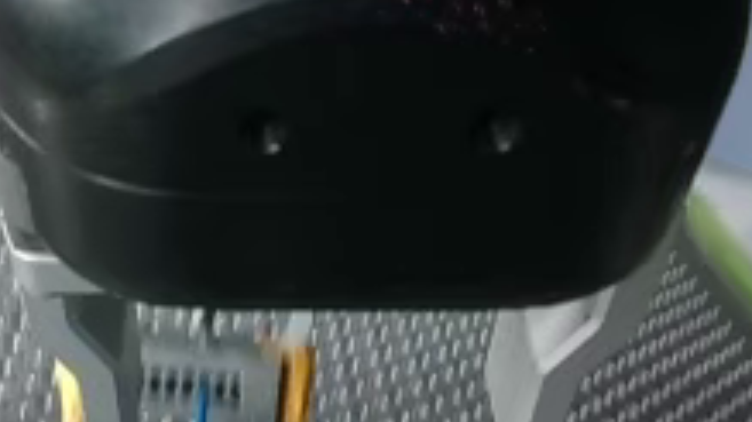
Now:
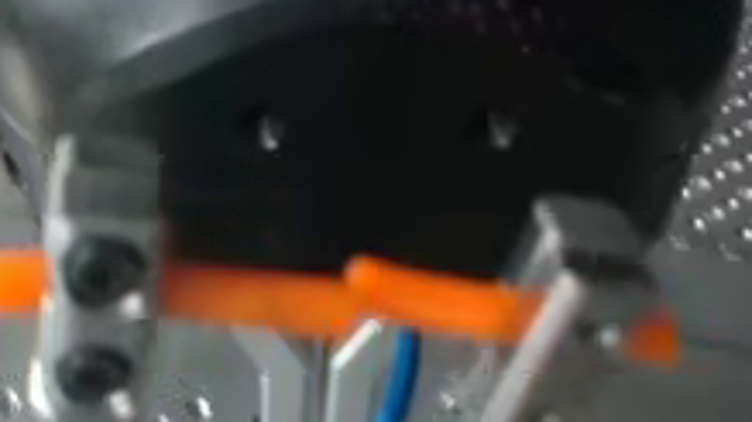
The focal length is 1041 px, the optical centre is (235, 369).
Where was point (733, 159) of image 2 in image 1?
out of view
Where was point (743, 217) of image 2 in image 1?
out of view
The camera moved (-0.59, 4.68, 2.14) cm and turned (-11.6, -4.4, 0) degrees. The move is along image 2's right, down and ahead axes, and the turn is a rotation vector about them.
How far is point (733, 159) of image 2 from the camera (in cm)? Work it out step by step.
Match in image 1: out of view, so can't triangulate
Depth by eye ≈ 44.0 cm
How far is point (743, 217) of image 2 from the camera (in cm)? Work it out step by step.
Match in image 1: out of view, so can't triangulate
Depth by eye ≈ 40.6 cm
